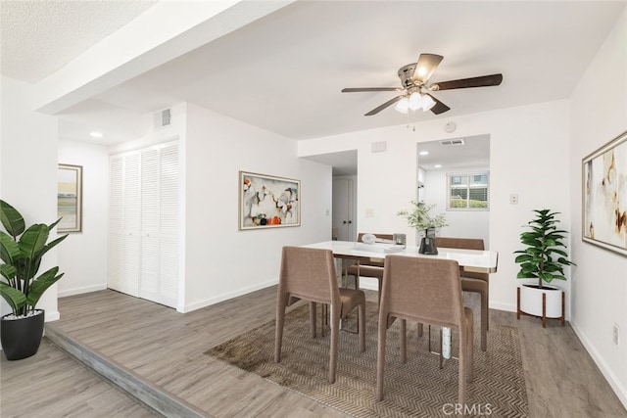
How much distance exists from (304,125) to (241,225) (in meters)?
1.78

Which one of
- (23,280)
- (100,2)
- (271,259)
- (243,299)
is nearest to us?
(100,2)

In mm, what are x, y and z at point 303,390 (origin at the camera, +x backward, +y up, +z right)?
(-1978, -1242, -71)

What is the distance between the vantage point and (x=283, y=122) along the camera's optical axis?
428 cm

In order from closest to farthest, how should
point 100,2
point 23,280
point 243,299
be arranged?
point 100,2
point 23,280
point 243,299

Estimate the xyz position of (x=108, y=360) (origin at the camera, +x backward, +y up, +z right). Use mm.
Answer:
(-2260, -1189, -1607)

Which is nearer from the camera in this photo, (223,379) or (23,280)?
(223,379)

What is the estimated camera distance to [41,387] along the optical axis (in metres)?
2.09

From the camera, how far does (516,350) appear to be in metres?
2.53

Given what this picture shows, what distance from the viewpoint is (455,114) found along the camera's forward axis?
3.86 meters

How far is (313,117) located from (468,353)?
324 centimetres

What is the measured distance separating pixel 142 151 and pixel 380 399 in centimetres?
418

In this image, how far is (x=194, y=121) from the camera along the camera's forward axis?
3562 millimetres

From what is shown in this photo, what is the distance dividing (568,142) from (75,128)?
6.06 m

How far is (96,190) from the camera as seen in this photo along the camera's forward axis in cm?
457

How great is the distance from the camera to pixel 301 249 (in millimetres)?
2223

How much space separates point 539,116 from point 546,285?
6.58ft

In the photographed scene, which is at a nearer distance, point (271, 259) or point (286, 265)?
point (286, 265)

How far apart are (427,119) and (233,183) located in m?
2.91

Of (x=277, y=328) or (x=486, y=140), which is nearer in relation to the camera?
(x=277, y=328)

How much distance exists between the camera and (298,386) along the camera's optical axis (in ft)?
6.64

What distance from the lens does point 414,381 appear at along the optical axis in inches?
82.1

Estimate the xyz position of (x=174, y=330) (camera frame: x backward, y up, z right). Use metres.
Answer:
(-2.96, -1.25, -1.42)
